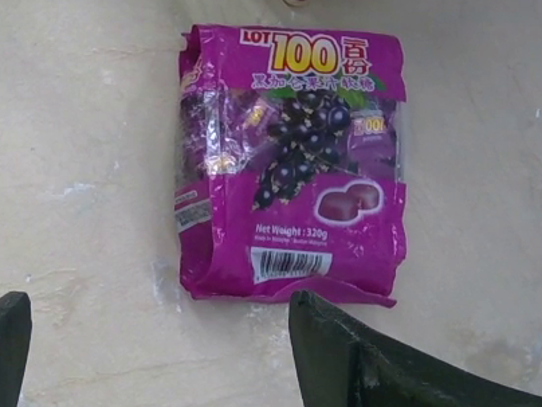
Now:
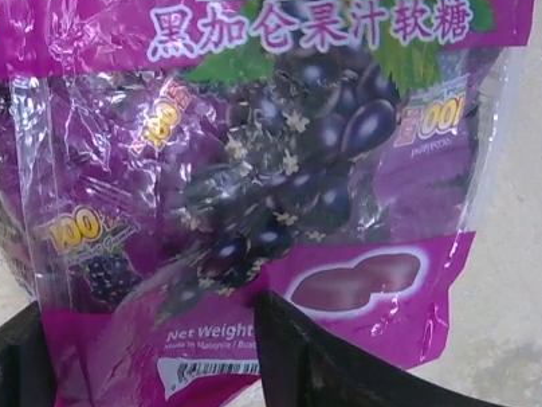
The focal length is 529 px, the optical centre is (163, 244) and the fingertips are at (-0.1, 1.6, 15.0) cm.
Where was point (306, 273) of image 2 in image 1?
[323, 194]
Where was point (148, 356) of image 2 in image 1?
[245, 240]
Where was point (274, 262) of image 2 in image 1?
[307, 186]
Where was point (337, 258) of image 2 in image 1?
[337, 185]
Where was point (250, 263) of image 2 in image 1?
[295, 184]
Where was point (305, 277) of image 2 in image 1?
[322, 197]
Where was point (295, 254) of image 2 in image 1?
[317, 182]
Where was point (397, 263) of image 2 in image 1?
[368, 191]
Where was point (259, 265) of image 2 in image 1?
[300, 185]
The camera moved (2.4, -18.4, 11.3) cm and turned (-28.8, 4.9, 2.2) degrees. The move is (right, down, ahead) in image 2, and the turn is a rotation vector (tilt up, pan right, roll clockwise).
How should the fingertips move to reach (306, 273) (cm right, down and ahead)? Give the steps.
In image 1: (323, 194)
Lens distortion: small
Corrected for the turn = (323, 194) rotated by (28.8, -4.9, -2.2) degrees = (293, -117)
Shift in y = -117 - 273 = -390 px
Pixels from centre = -117 - 244 = -361 px
Depth = (focal length · move down - pixels from centre · move ahead) / shift = (529 · (-18.4) - (-361) · 11.3) / (-390) = (-9733.6 - (-4079.3)) / (-390) = -5654.3 / (-390) = 14.5 cm
Right of the camera = (x - centre x) · depth / focal length = (306 - 163) · 14.5 / 529 = 3.9 cm
Down from the camera = (y - centre y) · depth / focal length = (273 - 244) · 14.5 / 529 = 0.8 cm
From the fingertips = (right, down, depth) - fingertips = (3.9, 0.8, 14.5) - (-0.1, 1.6, 15.0) = (4.0, -0.8, -0.5) cm
Would the fingertips close on that exact spot? maybe
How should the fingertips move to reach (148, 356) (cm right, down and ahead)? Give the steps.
In image 1: (245, 240)
Lens distortion: small
Corrected for the turn = (245, 240) rotated by (28.8, -4.9, -2.2) degrees = (201, -53)
Shift in y = -53 - 356 = -409 px
Pixels from centre = -53 - 244 = -297 px
Depth = (focal length · move down - pixels from centre · move ahead) / shift = (529 · (-18.4) - (-297) · 11.3) / (-409) = (-9733.6 - (-3356.1)) / (-409) = -6377.5 / (-409) = 15.6 cm
Right of the camera = (x - centre x) · depth / focal length = (148 - 163) · 15.6 / 529 = -0.4 cm
Down from the camera = (y - centre y) · depth / focal length = (356 - 244) · 15.6 / 529 = 3.3 cm
From the fingertips = (right, down, depth) - fingertips = (-0.4, 3.3, 15.6) - (-0.1, 1.6, 15.0) = (-0.3, 1.7, 0.6) cm
Would the fingertips close on that exact spot? maybe
